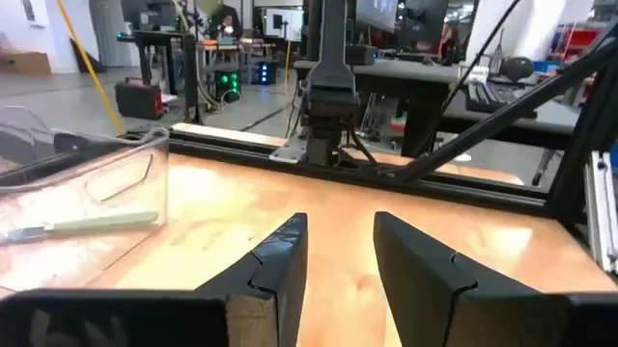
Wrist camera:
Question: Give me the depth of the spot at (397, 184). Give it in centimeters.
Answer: About 49 cm.

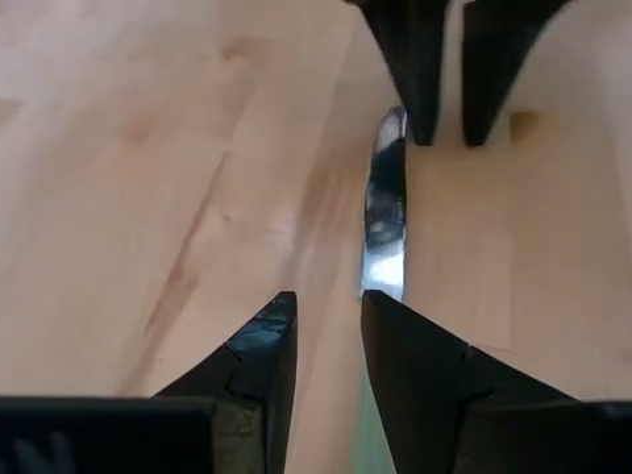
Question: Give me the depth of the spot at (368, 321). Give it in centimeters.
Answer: About 10 cm.

